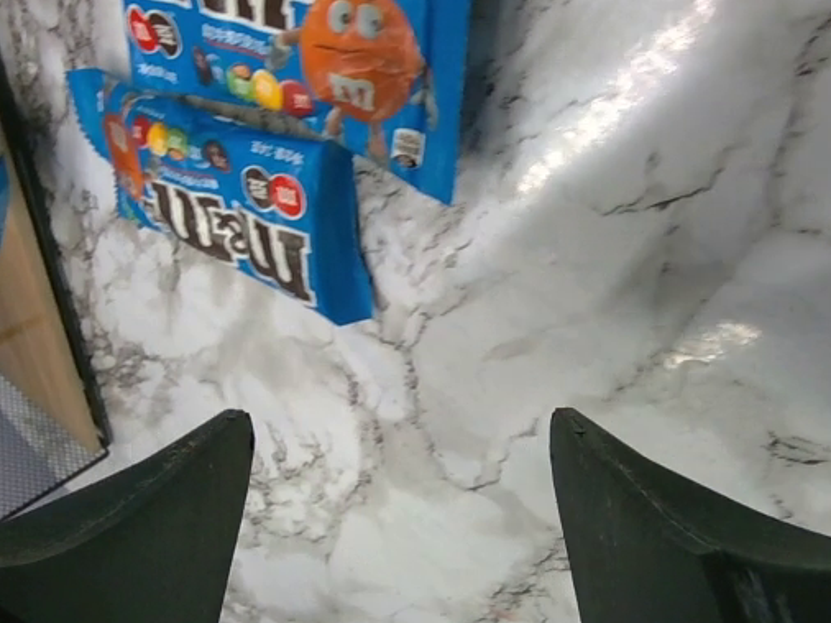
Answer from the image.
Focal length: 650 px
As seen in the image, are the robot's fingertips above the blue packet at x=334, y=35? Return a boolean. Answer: False.
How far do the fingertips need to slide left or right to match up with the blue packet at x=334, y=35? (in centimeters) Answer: Left: 1.5 cm.
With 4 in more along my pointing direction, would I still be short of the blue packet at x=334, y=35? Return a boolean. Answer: False
